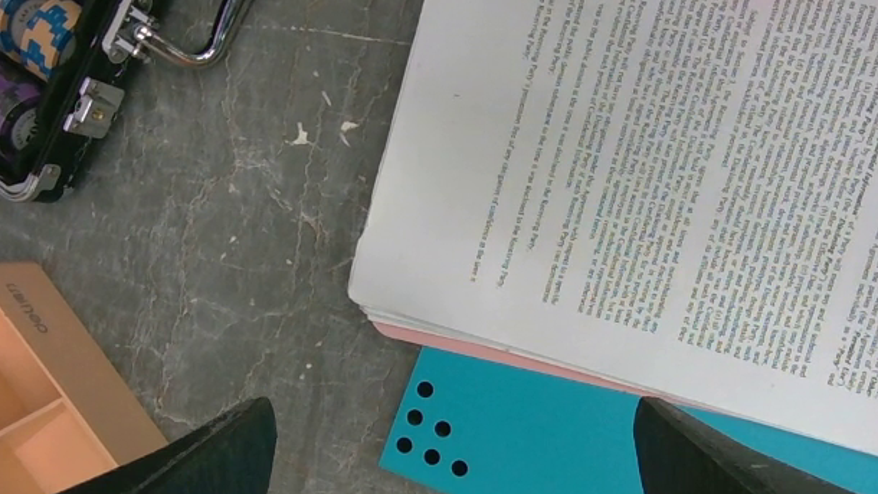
Query: Quick check: if the gripper pushes 1 inch straight ahead, do the fingertips go beyond the blue folder at pixel <513, 438>? Answer yes or no.
Result: no
Query: Judging by the picture, is the blue folder at pixel <513, 438> right of the gripper or left of it?
Result: right
